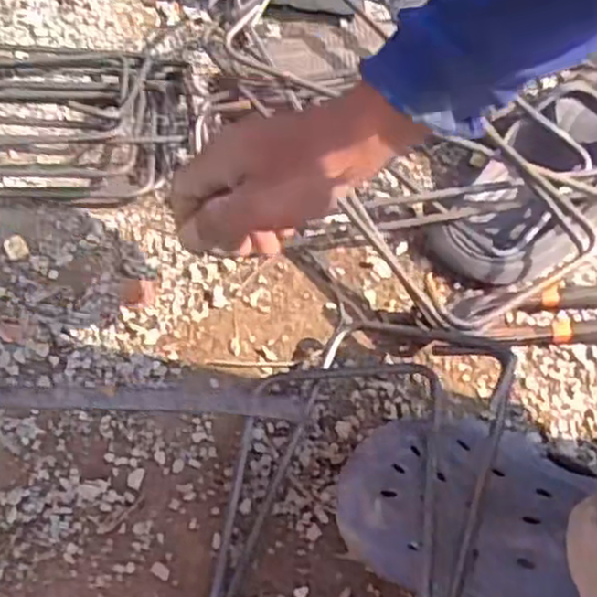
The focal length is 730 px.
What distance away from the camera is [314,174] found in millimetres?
366

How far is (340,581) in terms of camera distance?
453 millimetres

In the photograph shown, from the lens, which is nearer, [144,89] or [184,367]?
[184,367]

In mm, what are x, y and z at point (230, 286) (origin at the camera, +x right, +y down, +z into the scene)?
(-52, -10, 563)

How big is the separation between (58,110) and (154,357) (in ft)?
0.870

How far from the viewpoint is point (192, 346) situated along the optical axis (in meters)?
0.533

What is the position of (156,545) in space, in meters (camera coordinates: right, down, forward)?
(-0.087, 0.150, 0.457)

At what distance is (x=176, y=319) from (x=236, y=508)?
0.146 meters

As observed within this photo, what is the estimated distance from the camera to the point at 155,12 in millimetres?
717

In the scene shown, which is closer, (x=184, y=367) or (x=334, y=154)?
(x=334, y=154)

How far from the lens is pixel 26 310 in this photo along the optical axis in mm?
538

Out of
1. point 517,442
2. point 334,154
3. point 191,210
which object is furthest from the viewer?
point 517,442

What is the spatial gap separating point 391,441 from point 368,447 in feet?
0.046

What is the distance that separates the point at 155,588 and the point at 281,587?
7.4 cm

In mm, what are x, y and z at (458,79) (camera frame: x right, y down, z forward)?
(75, -103, 342)

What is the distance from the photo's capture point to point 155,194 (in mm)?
600

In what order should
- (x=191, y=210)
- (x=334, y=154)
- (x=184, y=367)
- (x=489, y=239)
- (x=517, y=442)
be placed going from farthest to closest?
(x=489, y=239)
(x=184, y=367)
(x=517, y=442)
(x=191, y=210)
(x=334, y=154)

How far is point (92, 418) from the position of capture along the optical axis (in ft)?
1.637

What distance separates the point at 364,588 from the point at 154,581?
0.405 feet

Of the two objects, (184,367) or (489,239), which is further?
(489,239)

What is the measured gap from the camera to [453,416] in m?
0.516

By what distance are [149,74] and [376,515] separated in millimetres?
441

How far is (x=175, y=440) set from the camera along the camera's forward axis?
1.625 feet
